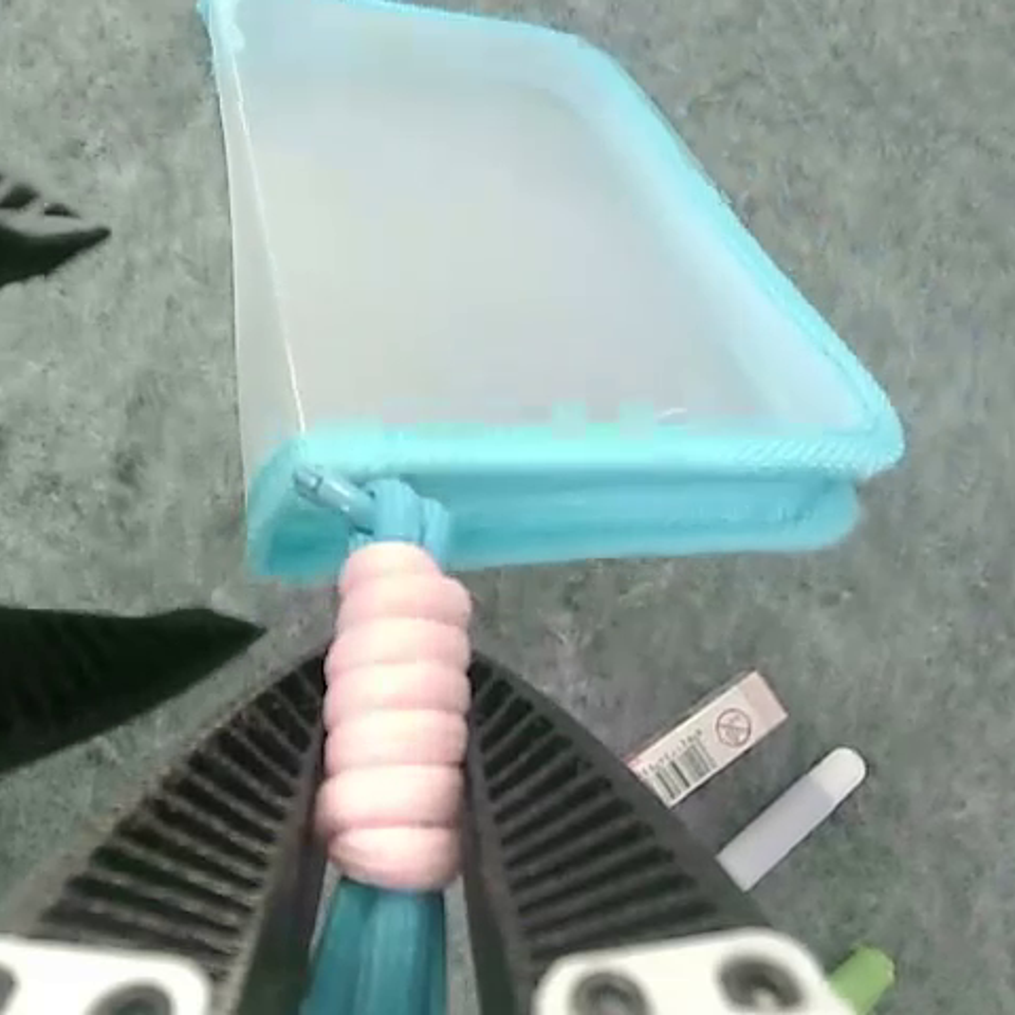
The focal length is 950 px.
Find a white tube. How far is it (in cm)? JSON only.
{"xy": [794, 815], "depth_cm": 27.4}
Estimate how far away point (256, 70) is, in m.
0.251
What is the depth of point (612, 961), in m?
0.078
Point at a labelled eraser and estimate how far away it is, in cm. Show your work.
Pixel: (705, 741)
Opposite edges: (692, 716), (729, 764)
Size in the image = √((729 - 692)² + (764 - 716)²) = 61 px
Actual size ≈ 1.7 cm
Distance from the camera = focal length × actual size / size in the image = 950 × 1.7 / 61 = 26.5 cm
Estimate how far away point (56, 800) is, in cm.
25.7
